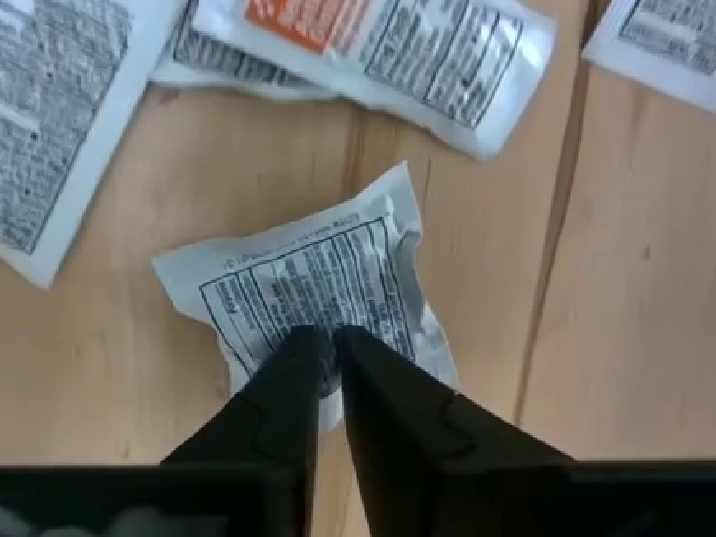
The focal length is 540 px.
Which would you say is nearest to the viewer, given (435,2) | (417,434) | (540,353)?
(417,434)

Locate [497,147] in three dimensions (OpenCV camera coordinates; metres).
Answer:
(0.026, -0.023, 0.107)

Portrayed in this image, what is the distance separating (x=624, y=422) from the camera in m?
0.127

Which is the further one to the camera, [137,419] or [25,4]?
[137,419]

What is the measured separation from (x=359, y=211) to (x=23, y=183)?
60 mm

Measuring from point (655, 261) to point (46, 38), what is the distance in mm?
125

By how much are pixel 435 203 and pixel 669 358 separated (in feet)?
0.210

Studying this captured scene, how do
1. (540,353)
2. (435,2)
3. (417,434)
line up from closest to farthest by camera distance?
(417,434)
(435,2)
(540,353)

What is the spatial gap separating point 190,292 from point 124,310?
14mm

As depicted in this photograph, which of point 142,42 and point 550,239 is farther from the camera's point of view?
point 550,239

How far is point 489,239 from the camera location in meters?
0.112

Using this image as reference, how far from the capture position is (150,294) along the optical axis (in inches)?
3.79

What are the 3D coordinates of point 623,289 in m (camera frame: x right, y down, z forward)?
(0.055, 0.004, 0.120)

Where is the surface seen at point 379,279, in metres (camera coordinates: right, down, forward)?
(0.004, 0.002, 0.102)

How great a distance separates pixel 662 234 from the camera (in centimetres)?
12.0

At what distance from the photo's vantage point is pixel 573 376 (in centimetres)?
12.2

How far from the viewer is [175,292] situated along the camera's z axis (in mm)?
96

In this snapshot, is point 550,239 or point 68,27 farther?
point 550,239

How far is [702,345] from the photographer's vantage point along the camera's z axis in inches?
5.00

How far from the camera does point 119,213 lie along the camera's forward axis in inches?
3.68

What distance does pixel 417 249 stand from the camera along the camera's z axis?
107 mm

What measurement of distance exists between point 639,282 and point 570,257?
0.017m

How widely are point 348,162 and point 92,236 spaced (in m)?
0.049
